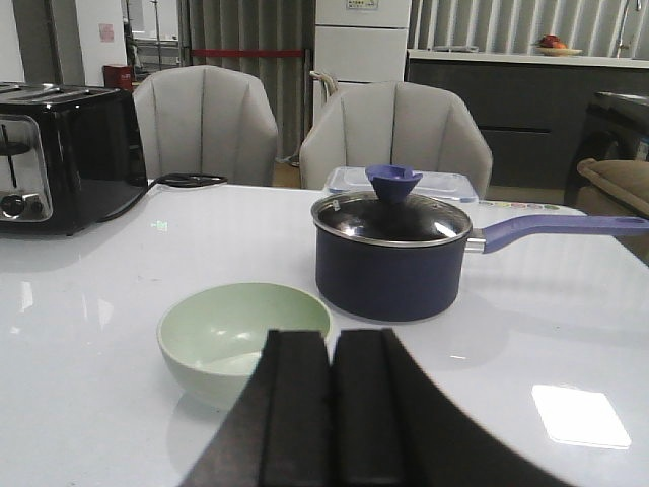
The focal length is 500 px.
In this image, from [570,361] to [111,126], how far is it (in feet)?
2.240

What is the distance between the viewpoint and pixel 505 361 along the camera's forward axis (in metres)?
0.455

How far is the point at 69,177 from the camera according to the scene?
0.667m

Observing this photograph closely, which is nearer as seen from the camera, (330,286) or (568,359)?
(568,359)

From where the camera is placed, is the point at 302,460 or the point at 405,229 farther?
the point at 405,229

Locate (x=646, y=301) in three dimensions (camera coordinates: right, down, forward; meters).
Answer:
(0.372, 0.080, 0.576)

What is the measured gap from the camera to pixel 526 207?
89.0cm

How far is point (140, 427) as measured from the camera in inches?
14.41

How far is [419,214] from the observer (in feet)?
1.761

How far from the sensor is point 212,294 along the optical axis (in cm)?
45.1

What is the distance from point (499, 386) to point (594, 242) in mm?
421

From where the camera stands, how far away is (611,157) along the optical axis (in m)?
1.982

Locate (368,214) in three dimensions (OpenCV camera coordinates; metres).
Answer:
(0.051, -0.018, 0.535)

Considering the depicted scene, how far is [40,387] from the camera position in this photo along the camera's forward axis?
40.2cm

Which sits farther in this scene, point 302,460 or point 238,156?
point 238,156

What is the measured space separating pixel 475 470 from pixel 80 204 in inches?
28.17

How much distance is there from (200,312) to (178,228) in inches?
12.06
